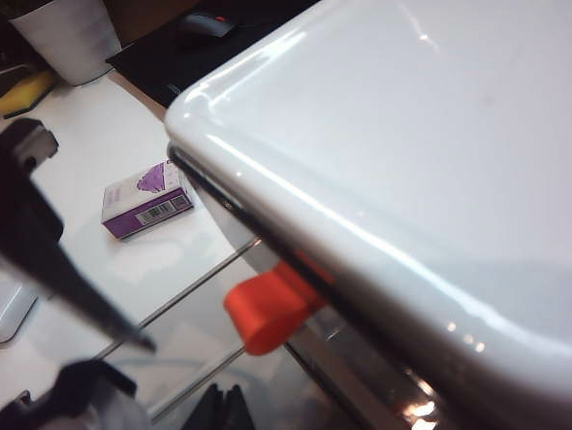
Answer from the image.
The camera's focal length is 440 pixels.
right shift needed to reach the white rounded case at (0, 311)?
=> Nope.
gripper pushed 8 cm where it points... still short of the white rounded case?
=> Yep.
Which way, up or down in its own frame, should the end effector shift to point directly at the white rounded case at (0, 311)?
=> Down.
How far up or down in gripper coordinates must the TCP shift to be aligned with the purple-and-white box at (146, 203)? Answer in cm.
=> Down by 9.0 cm.
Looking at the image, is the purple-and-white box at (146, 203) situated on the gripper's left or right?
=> Left.
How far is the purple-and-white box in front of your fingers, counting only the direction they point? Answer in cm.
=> About 26.1 cm.
